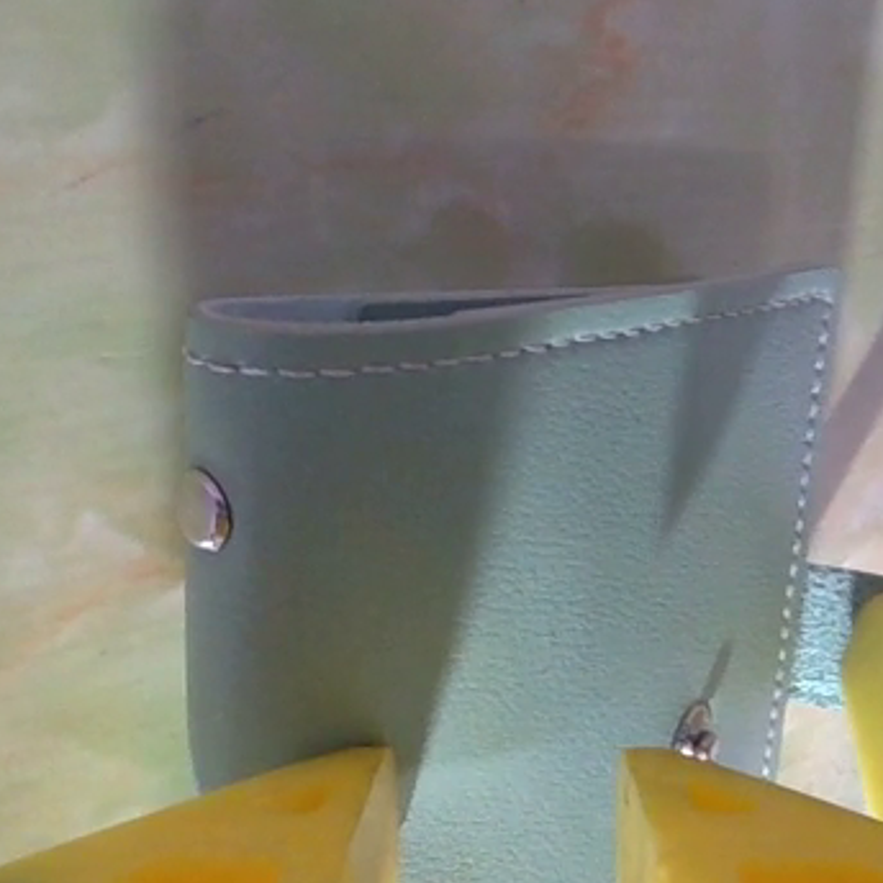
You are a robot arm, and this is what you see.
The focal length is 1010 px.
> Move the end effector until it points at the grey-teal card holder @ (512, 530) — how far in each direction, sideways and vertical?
right by 1 mm, up by 19 mm
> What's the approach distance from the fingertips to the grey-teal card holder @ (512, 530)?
6 mm
